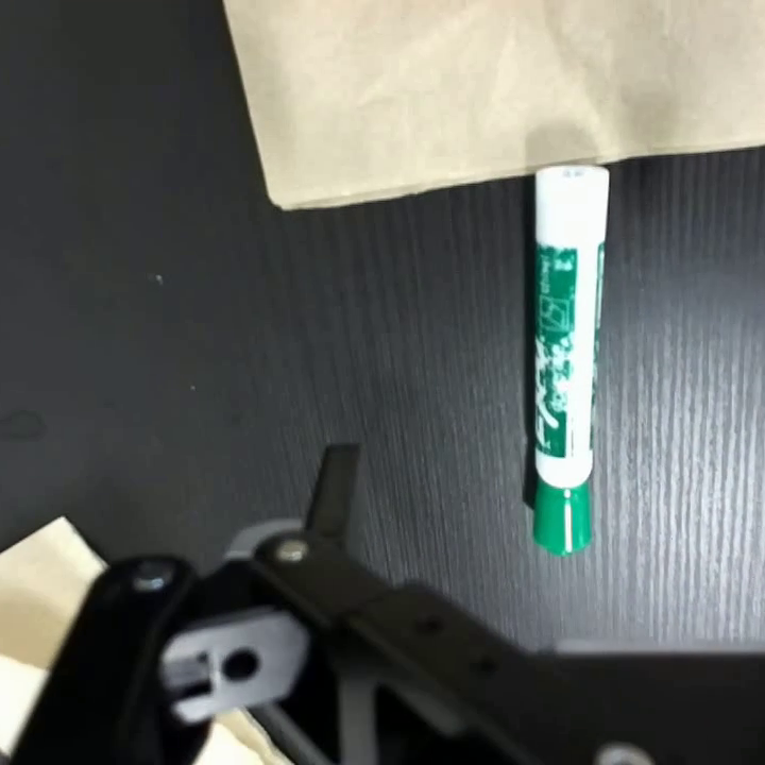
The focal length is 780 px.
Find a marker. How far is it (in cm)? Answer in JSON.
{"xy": [570, 351], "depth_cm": 21.4}
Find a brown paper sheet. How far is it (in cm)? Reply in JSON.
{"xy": [566, 85], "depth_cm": 19.3}
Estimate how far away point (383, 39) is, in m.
0.192
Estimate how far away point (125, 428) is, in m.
0.253
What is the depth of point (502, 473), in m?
0.248
